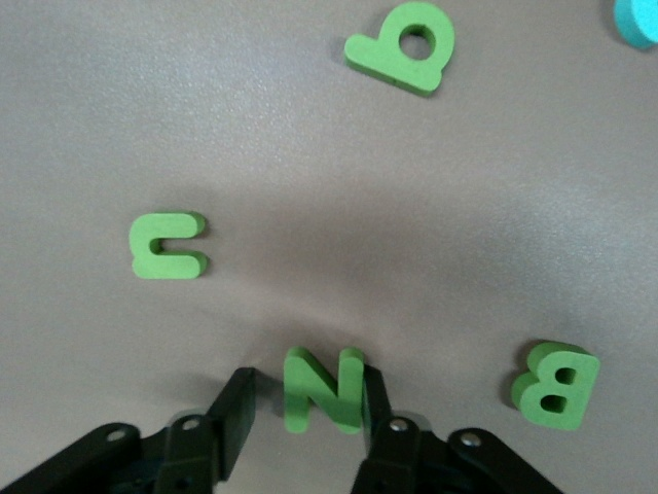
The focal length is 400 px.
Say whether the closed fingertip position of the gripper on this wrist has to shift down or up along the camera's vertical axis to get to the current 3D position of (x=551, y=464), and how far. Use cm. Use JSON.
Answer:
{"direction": "down", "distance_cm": 2.6}

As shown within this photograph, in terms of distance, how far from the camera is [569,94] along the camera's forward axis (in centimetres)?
13.5

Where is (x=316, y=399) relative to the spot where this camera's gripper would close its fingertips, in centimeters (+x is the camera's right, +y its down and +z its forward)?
(0.4, -0.7, -1.6)

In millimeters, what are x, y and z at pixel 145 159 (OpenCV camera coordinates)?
(-65, -32, 138)

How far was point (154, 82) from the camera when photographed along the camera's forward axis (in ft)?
0.44

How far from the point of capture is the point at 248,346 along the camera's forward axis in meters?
0.15

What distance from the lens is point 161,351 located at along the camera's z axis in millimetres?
152

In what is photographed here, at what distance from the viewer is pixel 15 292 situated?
14.6cm

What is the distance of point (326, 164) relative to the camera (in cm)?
13.9

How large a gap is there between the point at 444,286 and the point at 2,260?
0.532ft

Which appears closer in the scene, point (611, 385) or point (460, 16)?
point (460, 16)

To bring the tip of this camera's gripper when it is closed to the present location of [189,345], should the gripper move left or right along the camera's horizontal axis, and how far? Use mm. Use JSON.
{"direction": "left", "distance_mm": 44}

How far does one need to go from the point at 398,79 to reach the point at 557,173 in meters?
0.07

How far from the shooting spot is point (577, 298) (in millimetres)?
149

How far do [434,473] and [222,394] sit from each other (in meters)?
0.07

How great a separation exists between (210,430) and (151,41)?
124 mm

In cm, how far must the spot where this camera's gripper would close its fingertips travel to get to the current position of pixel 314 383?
2.2

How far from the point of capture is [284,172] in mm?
139

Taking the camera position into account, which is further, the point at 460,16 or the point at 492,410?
the point at 492,410

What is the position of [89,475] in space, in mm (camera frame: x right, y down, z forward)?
(-57, 53, 93)

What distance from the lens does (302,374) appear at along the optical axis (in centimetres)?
14.7

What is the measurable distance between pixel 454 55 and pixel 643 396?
0.15 m

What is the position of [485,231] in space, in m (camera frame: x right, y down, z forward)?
(0.055, -0.007, 0.143)

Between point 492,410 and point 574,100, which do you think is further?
point 492,410

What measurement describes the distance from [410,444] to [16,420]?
15.5 cm
